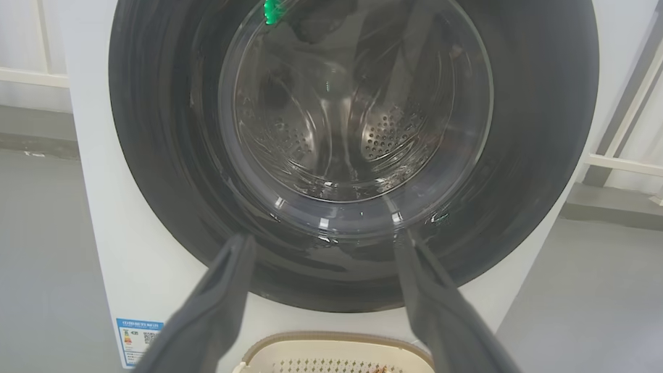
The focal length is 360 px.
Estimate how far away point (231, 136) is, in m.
0.392
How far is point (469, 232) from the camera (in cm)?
41.6
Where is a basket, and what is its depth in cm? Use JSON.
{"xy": [301, 367], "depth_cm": 52.0}
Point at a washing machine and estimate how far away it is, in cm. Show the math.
Pixel: (343, 75)
Edges: (80, 148), (586, 148)
Size in pixels = 586 - 80 = 506 px
Actual size ≈ 53.0 cm
Depth = focal length × actual size / size in pixels = 360 × 53.0 / 506 = 37.7 cm
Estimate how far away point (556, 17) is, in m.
0.309
